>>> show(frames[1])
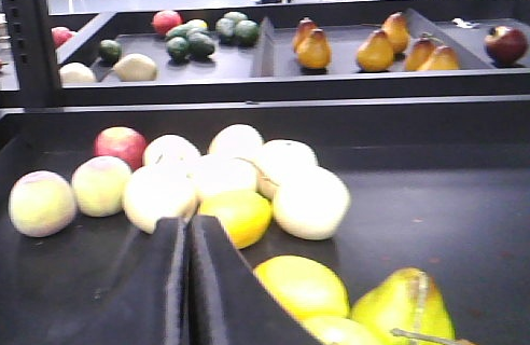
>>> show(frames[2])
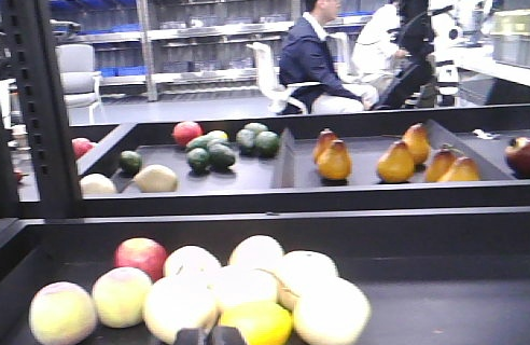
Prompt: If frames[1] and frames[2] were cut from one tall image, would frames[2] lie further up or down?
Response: up

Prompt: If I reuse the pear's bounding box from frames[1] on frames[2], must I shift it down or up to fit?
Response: down

